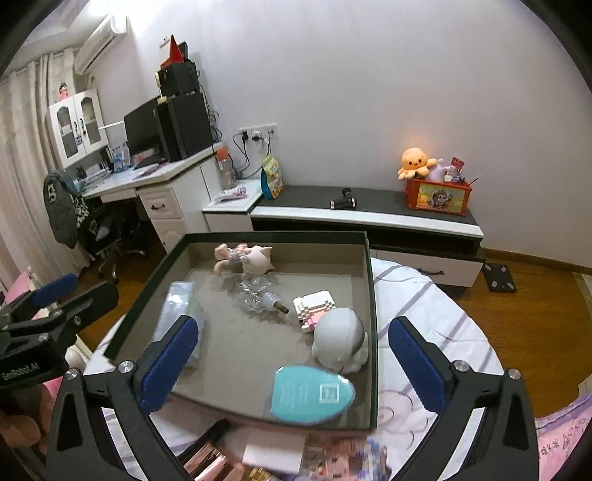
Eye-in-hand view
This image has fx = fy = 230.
Q1. Estimate depth: the open box at [372, 295]. Measure in inches. Roughly is fine.
A1. The distance between the camera and the open box at [372, 295] comes out to 8 in.

Q2. Does the spot at [211, 430] appear deeper in the image than the spot at [215, 350]? True or false?
A2. False.

Q3. Estimate depth: the spot at [116, 283]. Measure in inches. Roughly is fine.
A3. In this image, the depth of the spot at [116, 283] is roughly 57 in.

Q4. how far away is the spot at [191, 370] from the camera in this shot
Measure in inches. Roughly is fine.
A4. From the viewpoint of this photo, the spot at [191, 370] is 8 in away.

Q5. how far the spot at [191, 370] from the open box at [372, 295]
Measure in inches. Roughly is fine.
A5. The estimated distance from the open box at [372, 295] to the spot at [191, 370] is 8 in.

Q6. How far away from the viewer does the spot at [346, 108] sit? Measure in inches. Roughly is fine.
A6. From the lens, the spot at [346, 108] is about 39 in away.

Q7. How far into the scene is the spot at [299, 108], counting from the camera? Measure in inches. Roughly is fine.
A7. Measured from the camera, the spot at [299, 108] is 42 in away.

